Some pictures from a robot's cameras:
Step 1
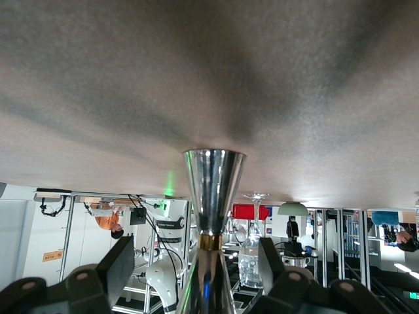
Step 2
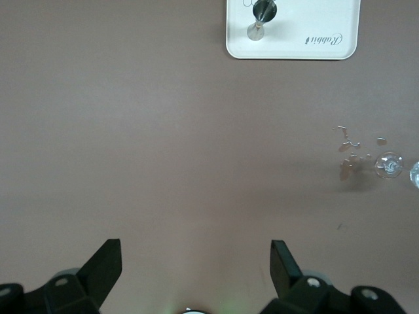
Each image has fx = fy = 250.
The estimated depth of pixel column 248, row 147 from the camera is 0.64 meters.
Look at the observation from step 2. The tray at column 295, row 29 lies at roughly 0.60 meters from the camera.
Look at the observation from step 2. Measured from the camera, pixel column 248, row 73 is 0.61 meters away.
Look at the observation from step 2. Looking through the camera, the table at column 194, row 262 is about 0.68 meters away.
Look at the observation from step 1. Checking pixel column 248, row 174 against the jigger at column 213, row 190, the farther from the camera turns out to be pixel column 248, row 174.
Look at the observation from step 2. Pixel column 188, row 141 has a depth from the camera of 0.64 meters.
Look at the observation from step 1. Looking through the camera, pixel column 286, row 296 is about 0.09 meters away.
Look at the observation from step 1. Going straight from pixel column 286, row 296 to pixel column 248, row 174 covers 0.15 meters.
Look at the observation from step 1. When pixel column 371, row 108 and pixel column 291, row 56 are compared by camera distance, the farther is pixel column 371, row 108.
